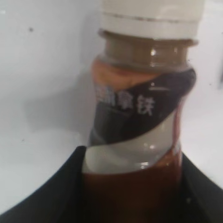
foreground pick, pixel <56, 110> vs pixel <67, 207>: Pixel <67, 207>.
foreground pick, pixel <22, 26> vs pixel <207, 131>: Pixel <22, 26>.
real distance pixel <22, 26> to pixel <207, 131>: 13.0 cm.
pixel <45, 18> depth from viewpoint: 11.0 cm.
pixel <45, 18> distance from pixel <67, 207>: 8.4 cm.
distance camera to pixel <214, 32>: 12.1 cm.
